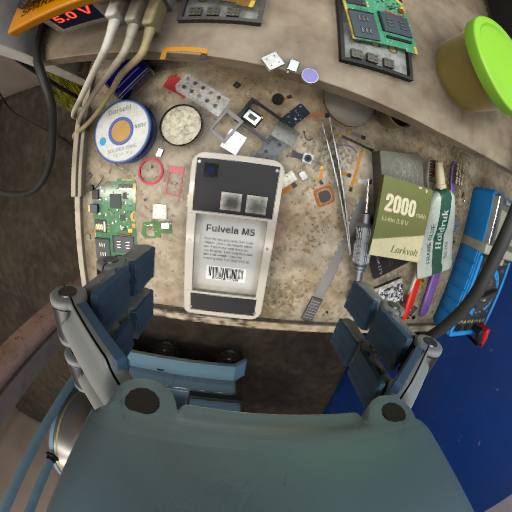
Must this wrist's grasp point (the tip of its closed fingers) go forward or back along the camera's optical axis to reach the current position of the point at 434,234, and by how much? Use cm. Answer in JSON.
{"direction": "forward", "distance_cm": 5.1}

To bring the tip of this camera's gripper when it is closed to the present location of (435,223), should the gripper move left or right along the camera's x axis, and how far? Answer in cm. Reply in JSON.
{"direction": "right", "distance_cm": 17.4}

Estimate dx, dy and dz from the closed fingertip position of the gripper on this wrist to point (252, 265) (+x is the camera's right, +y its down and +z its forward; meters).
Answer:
(0.000, -0.018, 0.066)

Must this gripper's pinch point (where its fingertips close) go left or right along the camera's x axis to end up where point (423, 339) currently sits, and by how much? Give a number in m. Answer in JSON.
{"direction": "right", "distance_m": 0.076}

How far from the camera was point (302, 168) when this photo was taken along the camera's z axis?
0.191 metres

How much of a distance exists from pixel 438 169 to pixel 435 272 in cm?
10.9

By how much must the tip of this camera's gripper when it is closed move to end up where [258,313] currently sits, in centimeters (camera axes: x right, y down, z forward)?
(0.5, 2.7, 7.8)

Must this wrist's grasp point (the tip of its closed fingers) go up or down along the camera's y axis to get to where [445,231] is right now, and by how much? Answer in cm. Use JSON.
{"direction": "up", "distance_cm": 5.1}

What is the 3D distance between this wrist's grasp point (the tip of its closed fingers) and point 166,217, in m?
0.108

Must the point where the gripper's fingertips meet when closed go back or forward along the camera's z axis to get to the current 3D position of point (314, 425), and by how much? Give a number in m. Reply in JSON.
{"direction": "back", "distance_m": 0.099}

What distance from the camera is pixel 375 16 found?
83mm

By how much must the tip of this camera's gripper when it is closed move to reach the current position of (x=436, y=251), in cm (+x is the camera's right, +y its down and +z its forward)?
(19.0, -3.1, 6.1)

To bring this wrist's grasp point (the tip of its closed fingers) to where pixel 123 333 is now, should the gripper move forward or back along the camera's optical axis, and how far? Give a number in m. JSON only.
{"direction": "back", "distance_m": 0.046}

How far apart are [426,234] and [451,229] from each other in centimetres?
3.7

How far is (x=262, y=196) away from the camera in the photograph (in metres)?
0.186

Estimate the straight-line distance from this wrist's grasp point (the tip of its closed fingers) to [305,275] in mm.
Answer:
91

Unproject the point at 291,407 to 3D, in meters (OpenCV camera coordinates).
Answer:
(0.207, 0.882, 1.235)

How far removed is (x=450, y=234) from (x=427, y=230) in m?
0.040

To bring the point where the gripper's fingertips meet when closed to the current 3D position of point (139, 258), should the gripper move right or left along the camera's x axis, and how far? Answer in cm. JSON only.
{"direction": "left", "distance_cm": 5.5}

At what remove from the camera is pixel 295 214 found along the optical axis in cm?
20.4
